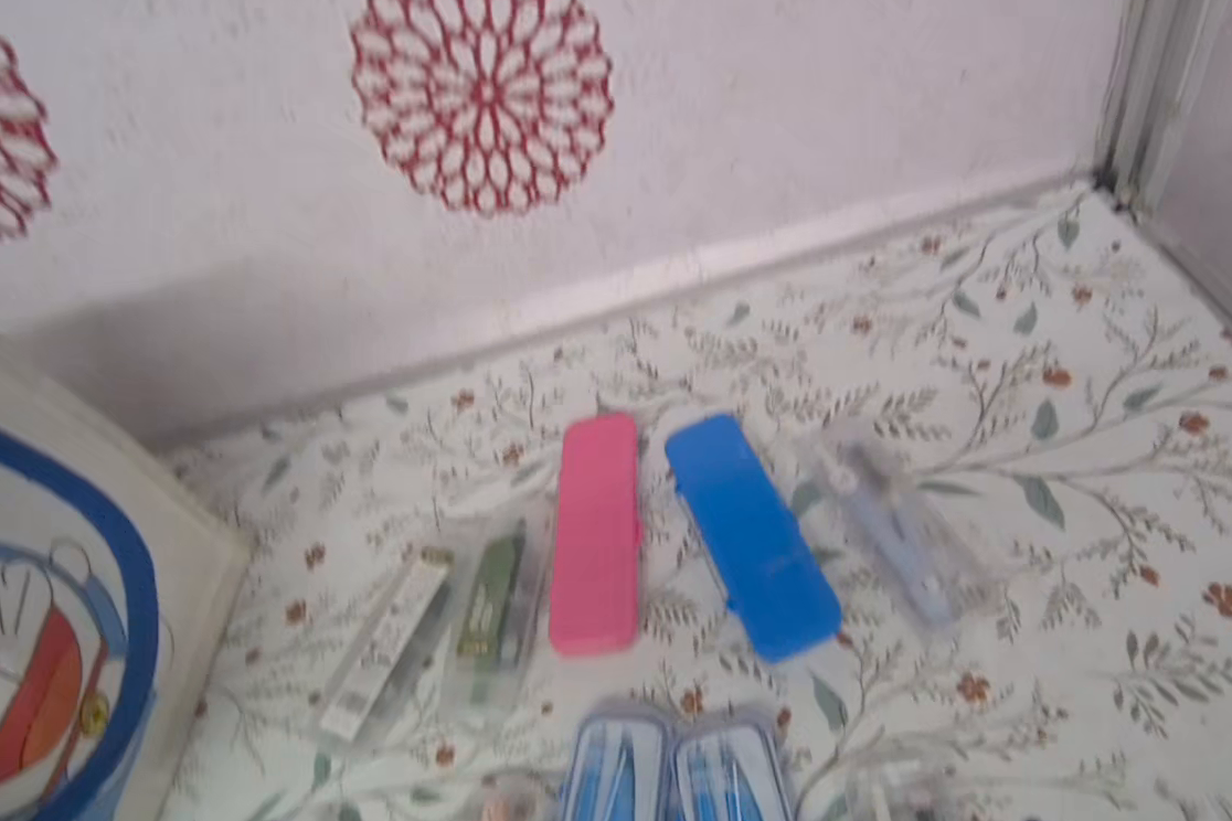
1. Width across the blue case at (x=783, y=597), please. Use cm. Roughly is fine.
roughly 5 cm
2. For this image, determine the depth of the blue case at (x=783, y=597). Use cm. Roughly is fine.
roughly 40 cm
